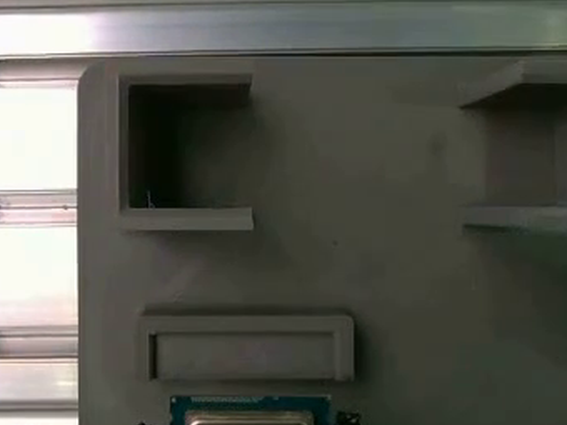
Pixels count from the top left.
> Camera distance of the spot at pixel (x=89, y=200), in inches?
approx. 7 inches
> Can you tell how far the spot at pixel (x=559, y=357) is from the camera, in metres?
approx. 0.20 metres
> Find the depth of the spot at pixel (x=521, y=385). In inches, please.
approx. 8 inches
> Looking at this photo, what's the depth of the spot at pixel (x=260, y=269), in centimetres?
approx. 19 centimetres
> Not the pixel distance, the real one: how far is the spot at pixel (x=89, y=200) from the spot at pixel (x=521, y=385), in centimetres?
approx. 13 centimetres
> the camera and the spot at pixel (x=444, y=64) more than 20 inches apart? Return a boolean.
false
